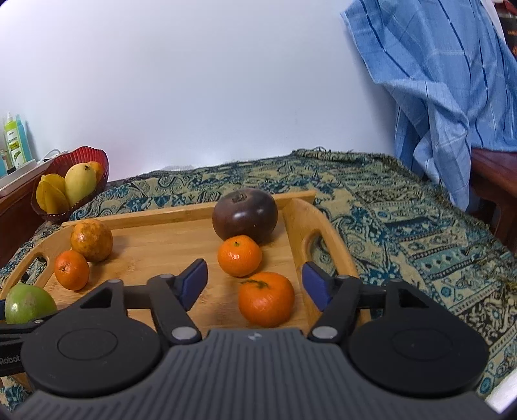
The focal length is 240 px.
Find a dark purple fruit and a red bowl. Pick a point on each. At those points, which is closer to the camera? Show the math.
Dark purple fruit: pixel (248, 212), depth ≈ 22.1 cm
Red bowl: pixel (83, 155), depth ≈ 48.8 cm
Compare the depths: 22.1 < 48.8
Answer: dark purple fruit
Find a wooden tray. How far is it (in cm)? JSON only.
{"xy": [153, 242], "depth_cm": 26.0}
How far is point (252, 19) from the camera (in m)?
0.471
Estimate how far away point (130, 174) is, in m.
0.648
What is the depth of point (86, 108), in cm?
54.1
